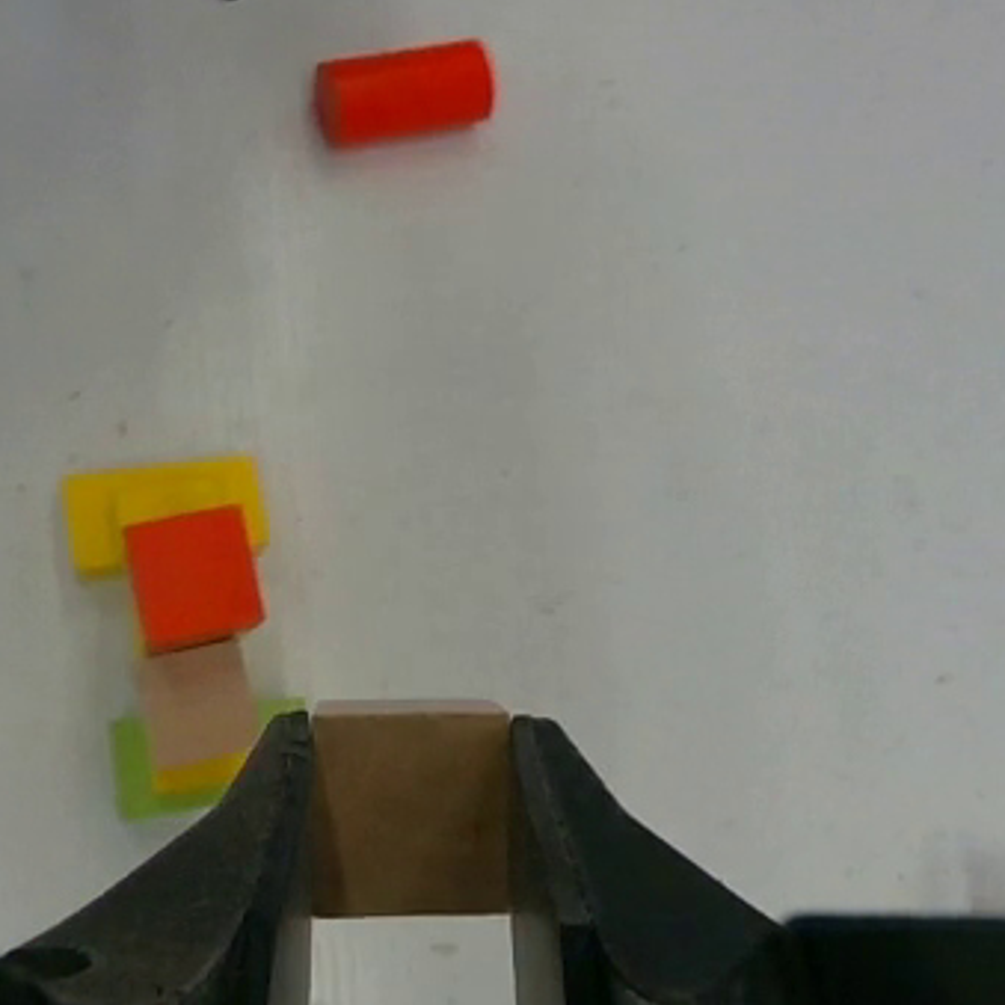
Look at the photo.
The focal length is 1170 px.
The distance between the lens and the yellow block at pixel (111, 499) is 29.7 cm.
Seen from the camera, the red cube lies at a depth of 23.8 cm.
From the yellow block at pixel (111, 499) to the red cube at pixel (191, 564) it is 7.0 cm.
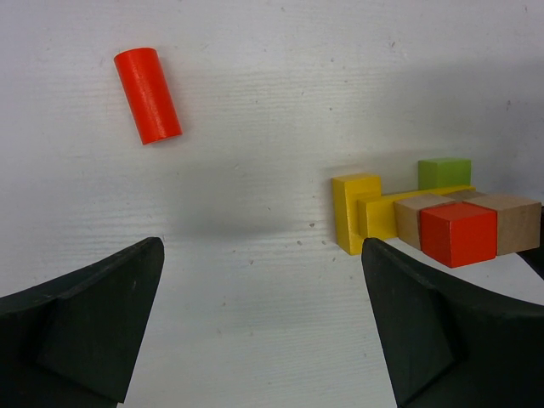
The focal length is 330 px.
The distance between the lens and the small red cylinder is 18.2 cm.
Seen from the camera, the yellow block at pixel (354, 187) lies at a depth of 21.1 cm.
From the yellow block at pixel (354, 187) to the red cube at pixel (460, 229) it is 6.9 cm.
